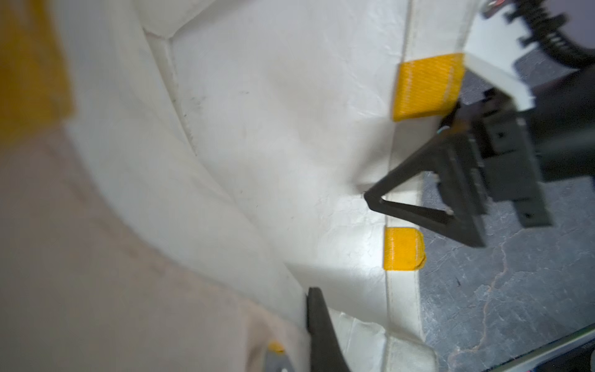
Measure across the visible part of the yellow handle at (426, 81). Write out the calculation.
Real size ≈ 3.7 cm
Edge pixels: (424, 58), (431, 115)
Size in the image = √((431 − 424)² + (115 − 58)²) = 57 px
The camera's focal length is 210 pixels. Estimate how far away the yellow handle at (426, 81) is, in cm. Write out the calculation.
Distance = focal length × real size / size in the image = 210 × 3.7 / 57 = 13.6 cm
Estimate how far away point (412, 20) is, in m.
0.129
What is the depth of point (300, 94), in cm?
17.2
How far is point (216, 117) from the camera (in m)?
0.186
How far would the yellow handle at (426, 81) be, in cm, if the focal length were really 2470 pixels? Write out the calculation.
Distance = focal length × real size / size in the image = 2470 × 3.7 / 57 = 160.3 cm
